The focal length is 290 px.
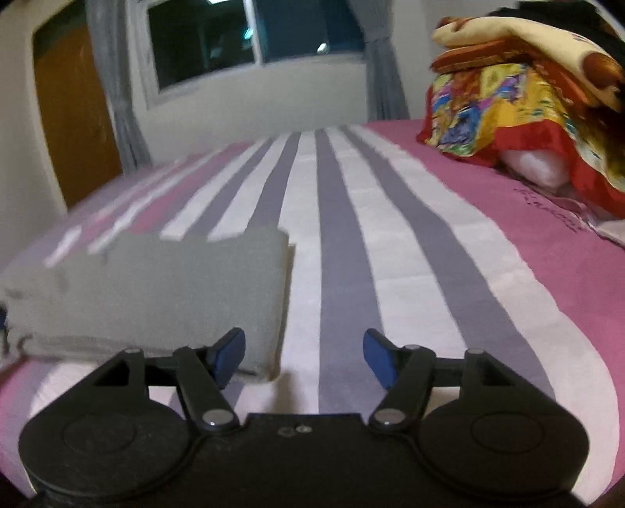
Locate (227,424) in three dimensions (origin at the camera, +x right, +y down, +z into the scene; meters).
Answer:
(-0.018, 0.033, 0.053)

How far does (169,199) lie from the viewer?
562 millimetres

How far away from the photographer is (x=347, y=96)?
1.715m

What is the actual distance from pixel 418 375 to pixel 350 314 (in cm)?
14.0

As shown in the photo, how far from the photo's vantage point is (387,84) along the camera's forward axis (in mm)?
1578

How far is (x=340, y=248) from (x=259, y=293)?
0.330 feet

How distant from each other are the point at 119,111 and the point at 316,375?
2172 millimetres

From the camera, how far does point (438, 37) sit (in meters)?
0.572

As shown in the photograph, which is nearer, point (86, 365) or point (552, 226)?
point (86, 365)

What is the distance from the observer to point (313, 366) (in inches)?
7.05

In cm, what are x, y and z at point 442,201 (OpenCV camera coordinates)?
(18.8, -9.6, 37.3)

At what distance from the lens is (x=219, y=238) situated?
345mm

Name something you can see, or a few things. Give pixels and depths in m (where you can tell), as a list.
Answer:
- window (250, 35)
- wooden door (74, 117)
- bed sheet (390, 250): 0.281 m

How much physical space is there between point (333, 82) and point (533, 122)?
1683 mm

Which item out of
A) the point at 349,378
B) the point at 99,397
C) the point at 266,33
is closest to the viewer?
the point at 99,397

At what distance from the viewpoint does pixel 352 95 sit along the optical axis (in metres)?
1.713

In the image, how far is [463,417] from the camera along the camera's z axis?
51 millimetres

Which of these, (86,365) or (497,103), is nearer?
(86,365)
